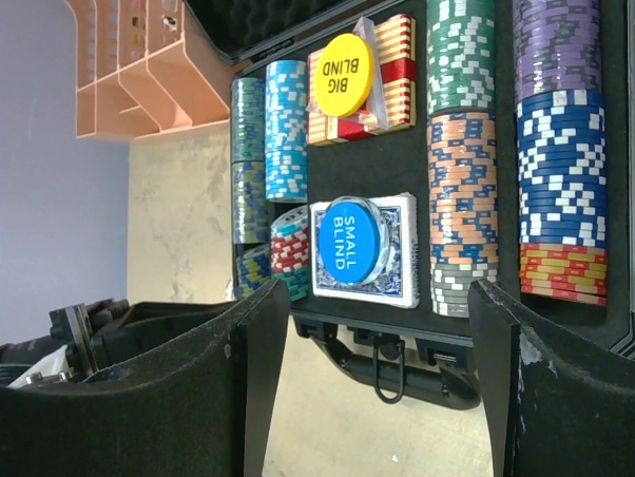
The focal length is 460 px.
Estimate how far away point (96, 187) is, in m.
0.73
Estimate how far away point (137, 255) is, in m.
0.70
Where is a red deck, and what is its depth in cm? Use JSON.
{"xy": [400, 73], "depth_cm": 26.7}
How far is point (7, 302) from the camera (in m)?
0.66
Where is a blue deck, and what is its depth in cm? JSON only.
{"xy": [399, 247], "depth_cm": 27.2}
